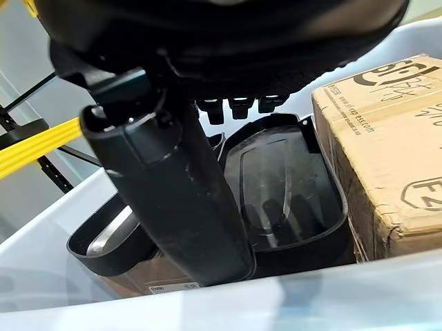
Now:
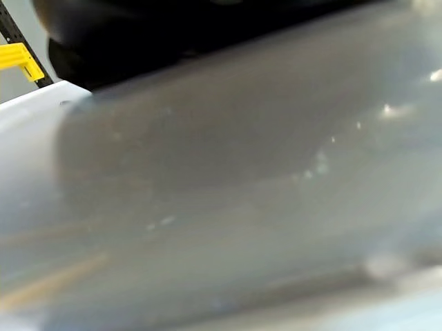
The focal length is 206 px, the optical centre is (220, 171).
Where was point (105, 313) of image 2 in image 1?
out of view
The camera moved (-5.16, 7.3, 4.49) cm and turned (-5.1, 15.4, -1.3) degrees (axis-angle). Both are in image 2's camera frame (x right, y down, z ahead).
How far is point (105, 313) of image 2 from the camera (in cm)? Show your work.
In image 1: out of view, so can't triangulate
Depth by eye ≈ 12.5 cm
